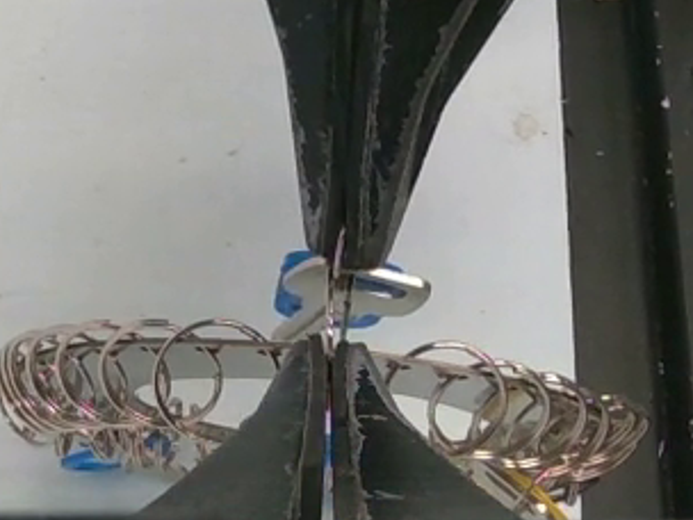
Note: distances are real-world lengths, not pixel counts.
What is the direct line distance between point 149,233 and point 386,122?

I get 24.2 centimetres.

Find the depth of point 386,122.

Around 12.2 centimetres.

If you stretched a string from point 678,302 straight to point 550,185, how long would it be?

Best guess: 6.8 centimetres.

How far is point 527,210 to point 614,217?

Somewhere around 3.8 centimetres.

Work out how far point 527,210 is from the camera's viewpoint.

36.0 centimetres or so.

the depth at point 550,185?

Point 550,185 sits about 36.5 centimetres away.

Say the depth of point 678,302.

Looks like 34.9 centimetres.

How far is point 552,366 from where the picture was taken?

33.8 centimetres.

